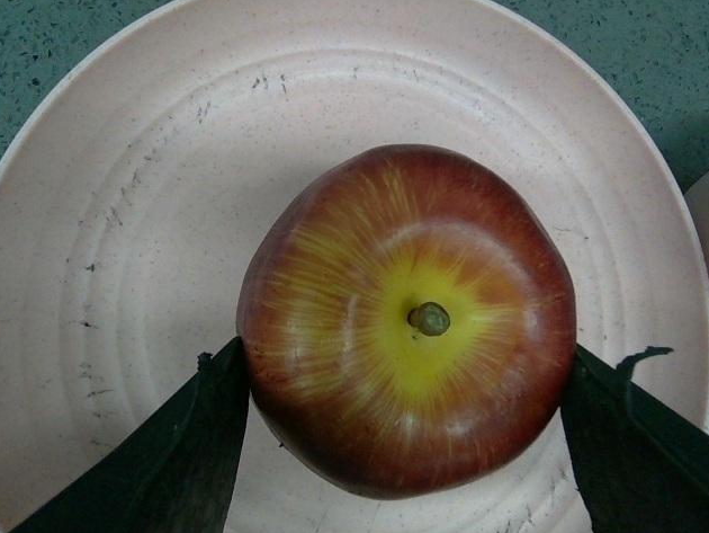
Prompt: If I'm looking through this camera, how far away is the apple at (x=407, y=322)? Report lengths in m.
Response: Approx. 0.085 m.

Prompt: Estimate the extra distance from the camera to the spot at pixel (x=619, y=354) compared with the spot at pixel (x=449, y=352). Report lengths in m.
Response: Approx. 0.069 m.

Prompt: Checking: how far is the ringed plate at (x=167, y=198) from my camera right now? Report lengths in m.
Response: Approx. 0.147 m.

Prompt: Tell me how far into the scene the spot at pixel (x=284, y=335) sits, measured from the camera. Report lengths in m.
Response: Approx. 0.084 m.

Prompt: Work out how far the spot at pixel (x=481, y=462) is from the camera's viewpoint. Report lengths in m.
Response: Approx. 0.087 m.

